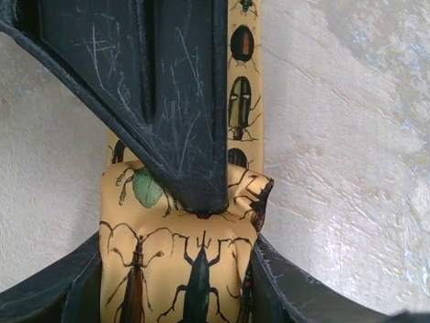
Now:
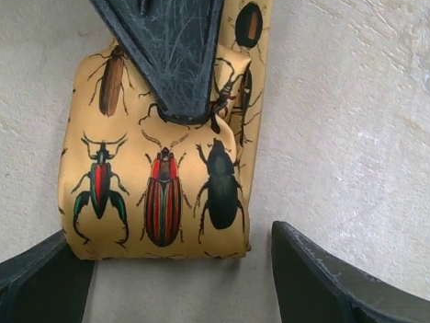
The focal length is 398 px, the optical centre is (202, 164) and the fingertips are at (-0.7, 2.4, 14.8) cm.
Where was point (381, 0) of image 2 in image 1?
[356, 190]
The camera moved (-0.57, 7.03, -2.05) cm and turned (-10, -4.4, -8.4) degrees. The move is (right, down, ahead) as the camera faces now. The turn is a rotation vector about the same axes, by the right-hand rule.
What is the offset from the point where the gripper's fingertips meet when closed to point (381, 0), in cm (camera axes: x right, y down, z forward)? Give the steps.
Match in image 1: (356, 190)
Lens distortion: small
Corrected for the turn = (356, 190) rotated by (10, 4.4, 8.4) degrees = (391, 146)
Disparity in y = 146 − 0 = 146 px
Pixels from centre = 146 − 164 = -18 px
Depth = (focal length × move down − pixels from centre × move ahead) ÷ disparity = (398 × 7.03 − (-18) × (-2.05)) ÷ 146 = (2797.94 − 36.9) ÷ 146 = 2761.04 ÷ 146 = 18.9 cm
Right of the camera = (x − centre x) × depth ÷ focal length = (381 − 202) × 18.9 ÷ 398 = 8.5 cm
Down from the camera = (y − centre y) × depth ÷ focal length = (0 − 164) × 18.9 ÷ 398 = -7.8 cm
From the fingertips = (right, down, depth) − fingertips = (8.5, -7.8, 18.9) − (-0.7, 2.4, 14.8) = (9.2, -10.2, 4.1) cm
Between the fingers? no
